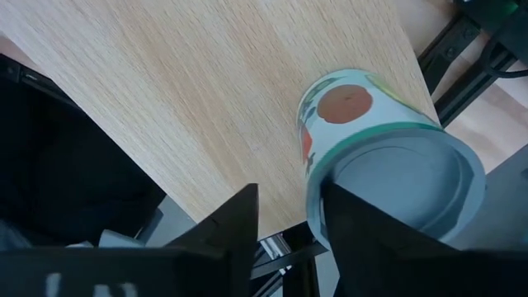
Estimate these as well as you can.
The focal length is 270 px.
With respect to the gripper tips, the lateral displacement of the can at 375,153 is 3.2 cm right.
